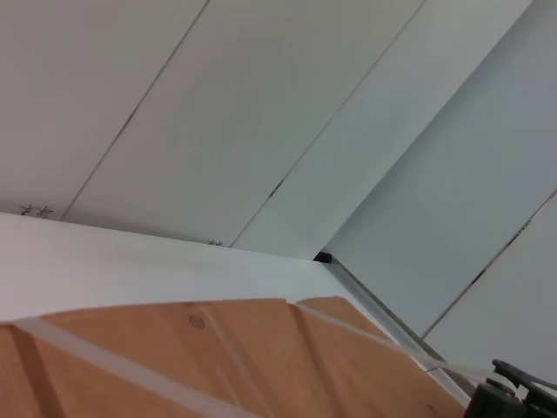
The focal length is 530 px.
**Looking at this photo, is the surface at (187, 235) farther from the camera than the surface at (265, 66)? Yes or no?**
yes

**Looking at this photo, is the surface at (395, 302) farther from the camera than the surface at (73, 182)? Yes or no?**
yes

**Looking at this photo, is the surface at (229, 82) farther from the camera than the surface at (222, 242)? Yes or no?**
no

